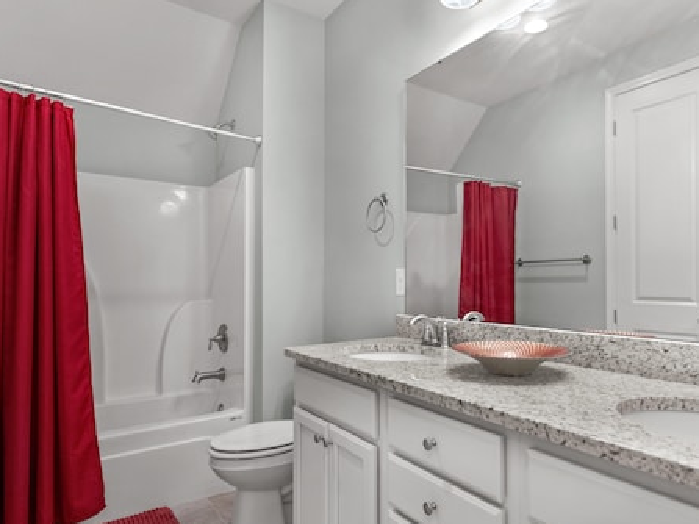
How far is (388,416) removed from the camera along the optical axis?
1.23m

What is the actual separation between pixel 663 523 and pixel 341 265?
2.04m

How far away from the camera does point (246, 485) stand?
6.28ft

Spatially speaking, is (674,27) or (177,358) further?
(177,358)

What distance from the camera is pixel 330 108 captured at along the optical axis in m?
2.71

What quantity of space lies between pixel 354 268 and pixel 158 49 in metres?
1.80

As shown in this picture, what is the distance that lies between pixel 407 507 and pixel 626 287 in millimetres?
856

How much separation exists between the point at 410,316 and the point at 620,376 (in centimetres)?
103

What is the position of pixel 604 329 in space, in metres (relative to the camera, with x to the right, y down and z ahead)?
(0.76, 0.20, 1.27)

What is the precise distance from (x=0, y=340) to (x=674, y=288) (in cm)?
236

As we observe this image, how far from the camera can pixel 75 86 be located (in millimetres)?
2896

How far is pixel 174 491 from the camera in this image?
232 centimetres

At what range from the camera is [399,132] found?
7.11 feet

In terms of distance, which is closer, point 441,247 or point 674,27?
point 674,27

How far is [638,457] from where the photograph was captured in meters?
0.63

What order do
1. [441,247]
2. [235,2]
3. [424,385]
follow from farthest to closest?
1. [235,2]
2. [441,247]
3. [424,385]

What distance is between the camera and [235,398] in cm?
273

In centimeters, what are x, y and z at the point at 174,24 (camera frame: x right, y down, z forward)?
(-100, -138, 283)

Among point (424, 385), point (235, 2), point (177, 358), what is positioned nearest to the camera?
point (424, 385)

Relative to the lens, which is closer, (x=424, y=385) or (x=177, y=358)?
(x=424, y=385)

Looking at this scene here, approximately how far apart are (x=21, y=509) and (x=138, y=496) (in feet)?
1.58

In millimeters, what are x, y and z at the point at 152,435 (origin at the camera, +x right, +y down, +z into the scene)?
(-956, 861, 2314)

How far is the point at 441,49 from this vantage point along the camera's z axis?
6.34 feet
